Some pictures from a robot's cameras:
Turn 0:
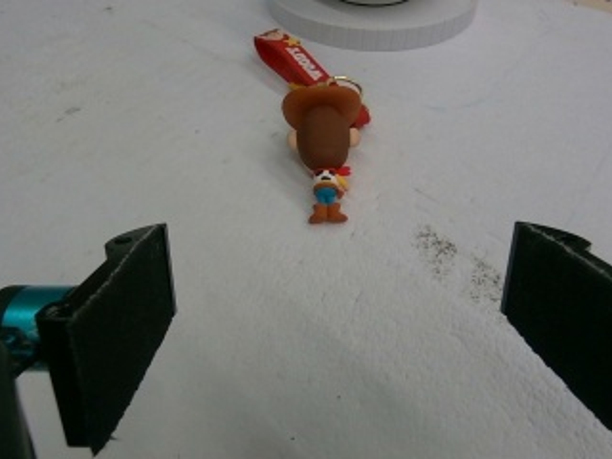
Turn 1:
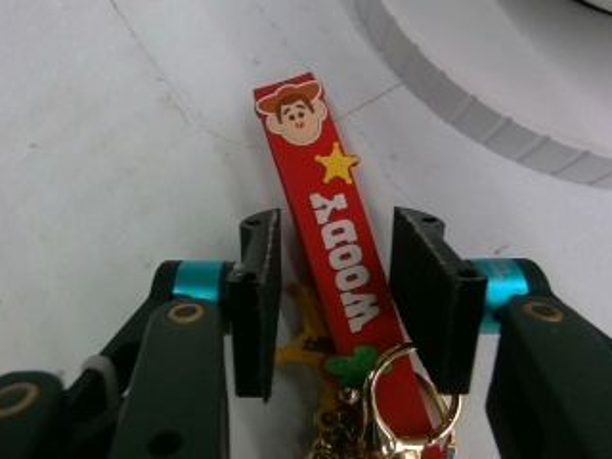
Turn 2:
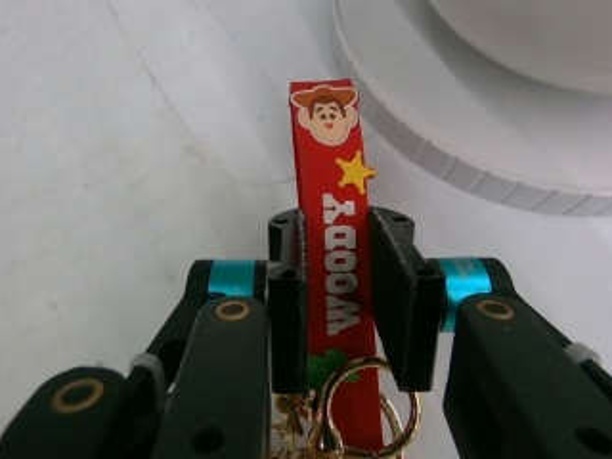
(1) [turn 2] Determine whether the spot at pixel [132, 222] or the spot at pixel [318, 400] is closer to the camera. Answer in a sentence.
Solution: Out of the spot at pixel [132, 222] and the spot at pixel [318, 400], closest to the camera is the spot at pixel [318, 400].
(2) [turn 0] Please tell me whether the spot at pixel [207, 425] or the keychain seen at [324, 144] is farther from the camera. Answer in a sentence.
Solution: When the spot at pixel [207, 425] and the keychain seen at [324, 144] are compared by camera distance, the farther is the keychain seen at [324, 144].
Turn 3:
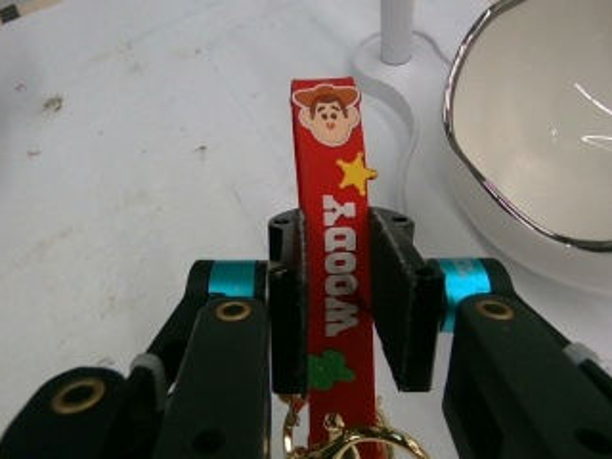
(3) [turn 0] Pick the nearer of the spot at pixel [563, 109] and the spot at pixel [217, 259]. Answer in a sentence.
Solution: Out of the spot at pixel [563, 109] and the spot at pixel [217, 259], closest to the camera is the spot at pixel [217, 259].
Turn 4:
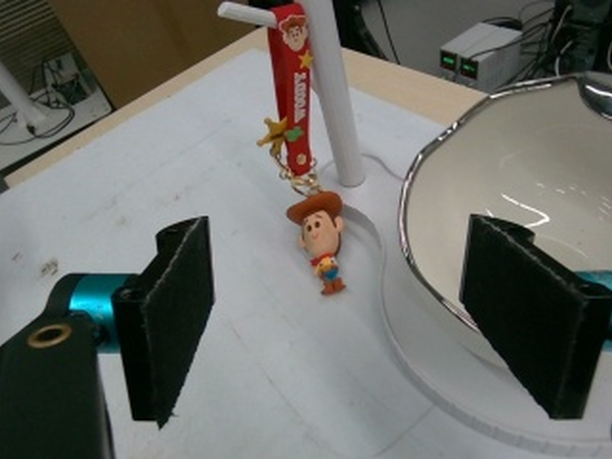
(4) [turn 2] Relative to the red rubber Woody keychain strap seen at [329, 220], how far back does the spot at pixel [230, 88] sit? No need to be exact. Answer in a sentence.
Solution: The spot at pixel [230, 88] sits deeper in the scene than the red rubber Woody keychain strap seen at [329, 220], by 6 cm.
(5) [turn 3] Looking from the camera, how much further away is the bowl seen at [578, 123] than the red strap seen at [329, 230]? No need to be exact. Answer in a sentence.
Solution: The bowl seen at [578, 123] is farther from the camera than the red strap seen at [329, 230] by 10 cm.
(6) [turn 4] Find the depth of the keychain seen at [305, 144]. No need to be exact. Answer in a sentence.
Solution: From where the picture was taken, the keychain seen at [305, 144] is about 27 cm away.
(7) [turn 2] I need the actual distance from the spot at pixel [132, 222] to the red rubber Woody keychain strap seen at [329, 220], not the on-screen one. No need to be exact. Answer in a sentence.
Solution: A string stretched from the spot at pixel [132, 222] to the red rubber Woody keychain strap seen at [329, 220] would measure 8 cm.
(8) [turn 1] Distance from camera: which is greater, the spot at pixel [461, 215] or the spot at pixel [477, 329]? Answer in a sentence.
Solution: For the spot at pixel [461, 215] versus the spot at pixel [477, 329], the deeper object is the spot at pixel [461, 215].
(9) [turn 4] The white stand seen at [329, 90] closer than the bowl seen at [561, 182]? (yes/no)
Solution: No
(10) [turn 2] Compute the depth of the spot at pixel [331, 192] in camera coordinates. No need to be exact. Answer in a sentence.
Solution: The distance between the camera and the spot at pixel [331, 192] comes out to 10 cm.
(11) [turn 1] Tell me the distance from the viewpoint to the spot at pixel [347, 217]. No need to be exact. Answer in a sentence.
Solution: The spot at pixel [347, 217] sits 10 cm from the camera.
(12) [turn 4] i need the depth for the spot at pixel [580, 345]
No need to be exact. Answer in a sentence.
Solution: Judging by eye, the spot at pixel [580, 345] is 7 cm from the camera.
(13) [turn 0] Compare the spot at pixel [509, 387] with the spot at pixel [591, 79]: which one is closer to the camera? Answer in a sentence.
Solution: When the spot at pixel [509, 387] and the spot at pixel [591, 79] are compared by distance to the camera, the closer is the spot at pixel [509, 387].
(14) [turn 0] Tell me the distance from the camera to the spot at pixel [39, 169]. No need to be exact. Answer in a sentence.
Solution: The spot at pixel [39, 169] appears at a camera distance of 21 cm.
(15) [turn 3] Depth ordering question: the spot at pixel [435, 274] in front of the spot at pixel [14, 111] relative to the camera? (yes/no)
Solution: Yes
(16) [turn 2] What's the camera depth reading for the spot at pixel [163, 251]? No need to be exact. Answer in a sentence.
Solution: The distance between the lens and the spot at pixel [163, 251] is 14 cm.
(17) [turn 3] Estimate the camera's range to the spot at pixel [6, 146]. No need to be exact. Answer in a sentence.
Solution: The range from the camera to the spot at pixel [6, 146] is 31 cm.
